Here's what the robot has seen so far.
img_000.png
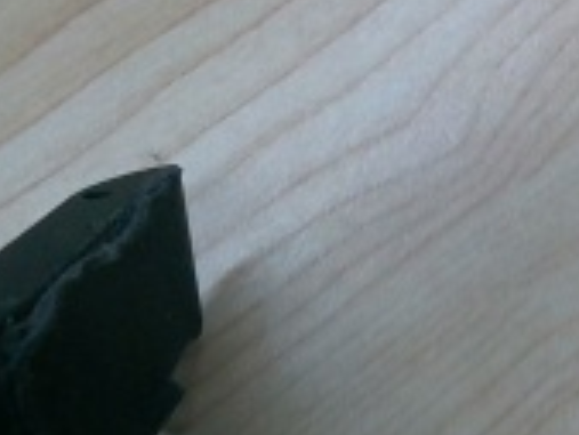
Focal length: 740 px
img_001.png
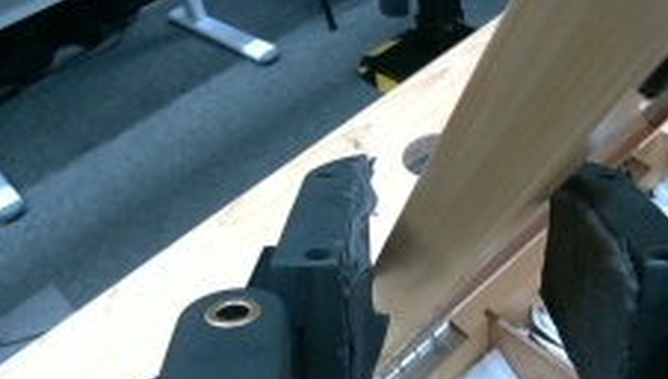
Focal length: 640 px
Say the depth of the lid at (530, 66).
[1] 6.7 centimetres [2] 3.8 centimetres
[1] 6.7 centimetres
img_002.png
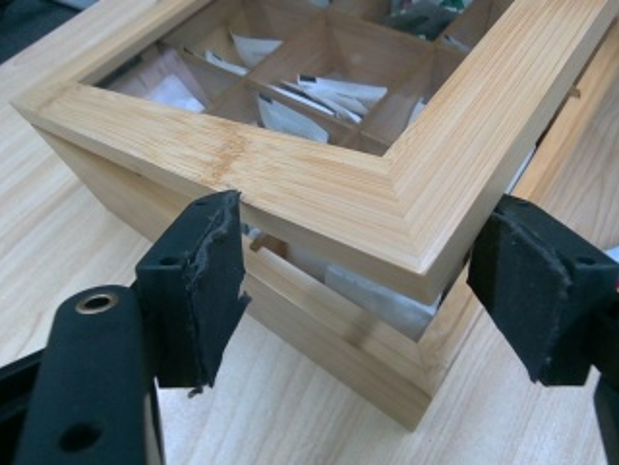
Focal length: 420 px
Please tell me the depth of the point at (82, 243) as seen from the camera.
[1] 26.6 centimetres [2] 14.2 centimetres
[1] 26.6 centimetres
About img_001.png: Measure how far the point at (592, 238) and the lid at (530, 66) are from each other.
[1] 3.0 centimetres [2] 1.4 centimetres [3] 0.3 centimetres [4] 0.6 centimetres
[1] 3.0 centimetres
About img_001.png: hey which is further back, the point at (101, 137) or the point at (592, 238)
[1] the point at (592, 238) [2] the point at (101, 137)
[2] the point at (101, 137)
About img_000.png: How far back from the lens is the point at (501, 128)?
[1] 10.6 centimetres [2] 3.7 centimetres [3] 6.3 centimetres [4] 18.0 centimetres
[1] 10.6 centimetres
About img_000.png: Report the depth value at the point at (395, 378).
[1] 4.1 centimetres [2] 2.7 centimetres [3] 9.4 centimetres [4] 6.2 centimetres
[3] 9.4 centimetres
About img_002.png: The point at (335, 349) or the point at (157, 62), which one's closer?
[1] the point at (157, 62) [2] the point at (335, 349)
[2] the point at (335, 349)
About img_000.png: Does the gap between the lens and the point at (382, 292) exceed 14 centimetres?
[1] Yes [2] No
[2] No
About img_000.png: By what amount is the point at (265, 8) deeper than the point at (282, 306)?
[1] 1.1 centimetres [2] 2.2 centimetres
[2] 2.2 centimetres
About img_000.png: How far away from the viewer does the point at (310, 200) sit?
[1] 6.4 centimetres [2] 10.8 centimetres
[2] 10.8 centimetres
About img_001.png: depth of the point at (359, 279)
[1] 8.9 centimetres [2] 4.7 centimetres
[1] 8.9 centimetres
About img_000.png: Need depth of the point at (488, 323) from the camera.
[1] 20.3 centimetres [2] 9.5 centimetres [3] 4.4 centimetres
[2] 9.5 centimetres
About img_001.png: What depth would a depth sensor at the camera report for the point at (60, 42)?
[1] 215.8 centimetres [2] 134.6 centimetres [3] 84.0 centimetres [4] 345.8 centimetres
[1] 215.8 centimetres
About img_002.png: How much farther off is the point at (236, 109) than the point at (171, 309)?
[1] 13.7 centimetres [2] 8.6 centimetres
[1] 13.7 centimetres
